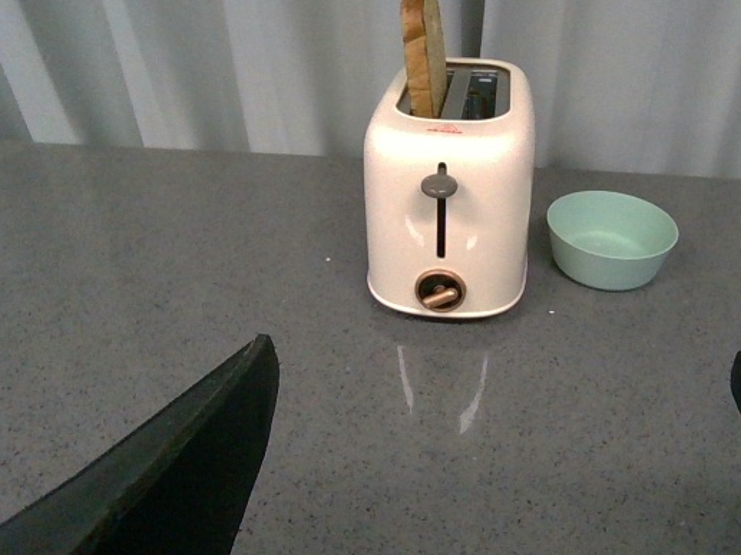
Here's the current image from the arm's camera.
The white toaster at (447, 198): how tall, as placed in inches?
roughly 6.5 inches

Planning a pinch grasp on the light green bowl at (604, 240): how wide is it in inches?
roughly 4.4 inches

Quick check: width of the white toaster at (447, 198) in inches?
roughly 4.7 inches

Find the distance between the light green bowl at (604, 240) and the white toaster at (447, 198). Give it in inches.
roughly 9.6 inches

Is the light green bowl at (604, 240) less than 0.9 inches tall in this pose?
no

